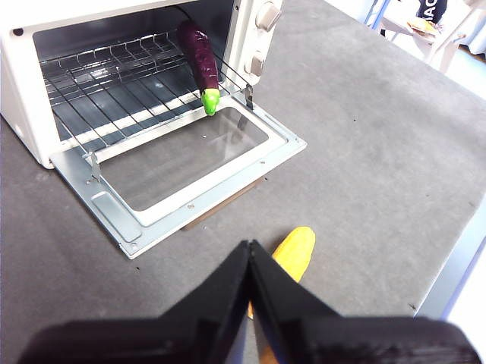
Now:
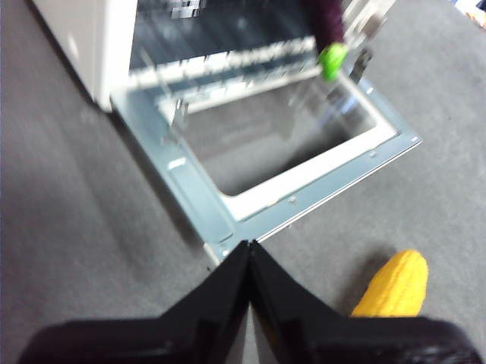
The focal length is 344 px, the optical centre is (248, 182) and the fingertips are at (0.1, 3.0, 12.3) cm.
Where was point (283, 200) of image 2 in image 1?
[183, 206]
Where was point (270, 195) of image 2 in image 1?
[173, 204]
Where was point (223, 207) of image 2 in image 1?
[135, 218]
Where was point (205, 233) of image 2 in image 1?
[119, 238]
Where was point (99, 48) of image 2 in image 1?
[30, 128]
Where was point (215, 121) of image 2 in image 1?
[141, 160]
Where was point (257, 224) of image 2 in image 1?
[161, 226]
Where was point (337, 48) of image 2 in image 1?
[210, 90]
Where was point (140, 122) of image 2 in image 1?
[72, 172]
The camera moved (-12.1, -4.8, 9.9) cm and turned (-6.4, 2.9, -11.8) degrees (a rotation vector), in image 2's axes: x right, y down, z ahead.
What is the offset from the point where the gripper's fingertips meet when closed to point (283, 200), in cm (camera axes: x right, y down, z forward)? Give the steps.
Match in image 1: (183, 206)
Lens distortion: small
Corrected for the turn = (183, 206) rotated by (6.4, -2.9, 11.8) degrees = (165, 152)
Parallax in x = 165 - 283 = -118 px
Pixels from centre = 165 - 248 = -83 px
Depth = (focal length * move right - pixels from centre * move ahead) / parallax = (344 * (-12.1) - (-83) * 9.9) / (-118) = (-4162.4 - (-821.7)) / (-118) = -3340.7 / (-118) = 28.3 cm
Right of the camera = (x - centre x) * depth / focal length = (283 - 248) * 28.3 / 344 = 2.9 cm
Down from the camera = (y - centre y) * depth / focal length = (200 - 182) * 28.3 / 344 = 1.5 cm
Offset = (right, down, depth) - fingertips = (2.9, 1.5, 28.3) - (0.1, 3.0, 12.3) = (2.8, -1.5, 16.0) cm
Would the fingertips close on that exact spot? no
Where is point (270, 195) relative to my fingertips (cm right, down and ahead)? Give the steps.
Match in image 1: (173, 204)
Lens distortion: small
Corrected for the turn = (173, 204) rotated by (6.4, -2.9, 11.8) degrees = (156, 148)
Parallax in x = 156 - 270 = -114 px
Pixels from centre = 156 - 248 = -92 px
Depth = (focal length * move right - pixels from centre * move ahead) / parallax = (344 * (-12.1) - (-92) * 9.9) / (-114) = (-4162.4 - (-910.8)) / (-114) = -3251.6 / (-114) = 28.5 cm
Right of the camera = (x - centre x) * depth / focal length = (270 - 248) * 28.5 / 344 = 1.8 cm
Down from the camera = (y - centre y) * depth / focal length = (195 - 182) * 28.5 / 344 = 1.1 cm
Offset = (right, down, depth) - fingertips = (1.8, 1.1, 28.5) - (0.1, 3.0, 12.3) = (1.7, -1.9, 16.2) cm
Would the fingertips close on that exact spot? no
